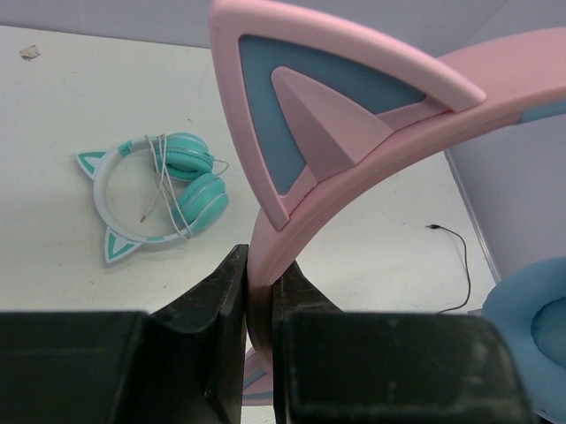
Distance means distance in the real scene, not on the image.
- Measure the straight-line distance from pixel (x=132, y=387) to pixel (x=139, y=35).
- It's about 28.2 in.
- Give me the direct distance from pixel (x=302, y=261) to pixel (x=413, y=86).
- Just about 21.0 in.
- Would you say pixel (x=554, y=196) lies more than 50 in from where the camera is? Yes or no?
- No.
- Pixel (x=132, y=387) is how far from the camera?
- 1.5 in, roughly.
